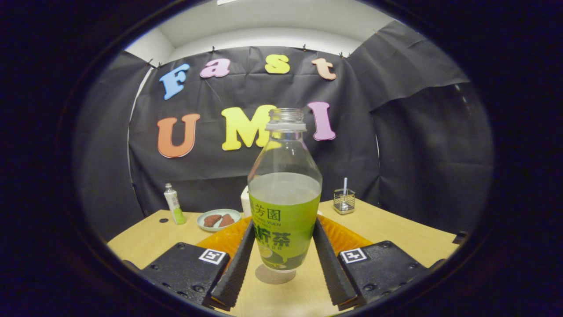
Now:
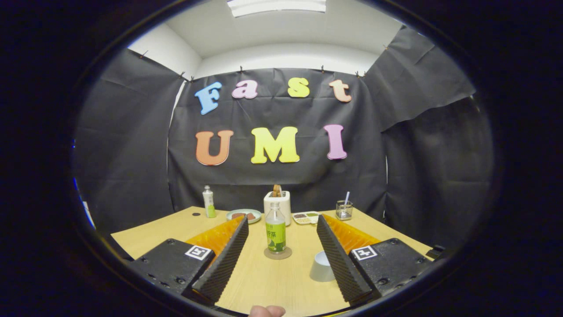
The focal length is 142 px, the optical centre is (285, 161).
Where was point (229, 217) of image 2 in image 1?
[201, 221]
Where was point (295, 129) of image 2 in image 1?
[274, 108]
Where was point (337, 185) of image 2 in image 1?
[326, 170]
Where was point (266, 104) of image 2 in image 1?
[239, 81]
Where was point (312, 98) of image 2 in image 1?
[293, 75]
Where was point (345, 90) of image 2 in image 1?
[330, 68]
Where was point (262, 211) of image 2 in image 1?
[240, 210]
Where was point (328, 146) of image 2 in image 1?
[314, 126]
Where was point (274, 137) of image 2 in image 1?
[249, 117]
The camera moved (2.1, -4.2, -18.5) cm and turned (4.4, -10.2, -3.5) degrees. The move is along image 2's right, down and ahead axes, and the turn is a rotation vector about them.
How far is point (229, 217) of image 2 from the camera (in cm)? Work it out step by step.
Match in image 1: (201, 221)
Lens distortion: too large to triangulate
Estimated depth: about 68.4 cm
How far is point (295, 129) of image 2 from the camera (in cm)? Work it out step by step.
Match in image 1: (274, 108)
Lens distortion: too large to triangulate
Estimated depth: about 101.0 cm
